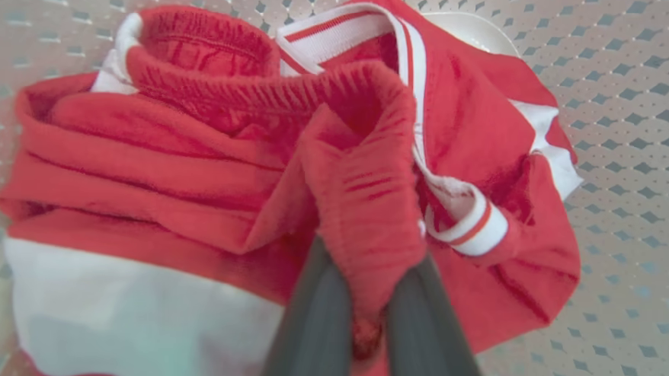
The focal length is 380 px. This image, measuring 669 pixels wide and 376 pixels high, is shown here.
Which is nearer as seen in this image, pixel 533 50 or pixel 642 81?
pixel 642 81

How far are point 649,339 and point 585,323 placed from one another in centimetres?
3.0

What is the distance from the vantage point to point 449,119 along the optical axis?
14.3 cm

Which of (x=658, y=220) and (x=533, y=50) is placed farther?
(x=533, y=50)

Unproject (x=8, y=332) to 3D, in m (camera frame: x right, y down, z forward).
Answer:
(-0.110, 0.049, 0.138)

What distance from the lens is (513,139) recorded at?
145mm

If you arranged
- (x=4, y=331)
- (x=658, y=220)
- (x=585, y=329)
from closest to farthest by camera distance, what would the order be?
(x=4, y=331), (x=658, y=220), (x=585, y=329)

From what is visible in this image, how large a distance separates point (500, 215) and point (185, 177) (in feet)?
0.372

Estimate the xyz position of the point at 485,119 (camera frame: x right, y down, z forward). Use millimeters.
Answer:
(61, -28, 143)

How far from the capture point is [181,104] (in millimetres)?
152

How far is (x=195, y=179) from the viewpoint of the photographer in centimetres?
14.6

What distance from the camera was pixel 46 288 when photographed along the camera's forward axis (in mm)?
135

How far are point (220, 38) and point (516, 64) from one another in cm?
14.9

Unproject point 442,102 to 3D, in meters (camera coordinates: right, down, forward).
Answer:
(0.043, -0.034, 0.143)

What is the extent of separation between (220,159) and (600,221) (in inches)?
7.70

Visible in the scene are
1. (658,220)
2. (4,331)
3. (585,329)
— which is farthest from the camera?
(585,329)

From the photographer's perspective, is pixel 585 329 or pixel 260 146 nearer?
pixel 260 146

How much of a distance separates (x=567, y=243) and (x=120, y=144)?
0.583 ft

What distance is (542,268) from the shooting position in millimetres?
147

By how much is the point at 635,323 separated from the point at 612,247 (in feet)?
0.128

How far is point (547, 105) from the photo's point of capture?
0.174 metres

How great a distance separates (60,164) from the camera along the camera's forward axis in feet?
0.481

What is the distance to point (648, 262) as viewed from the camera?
0.165 meters
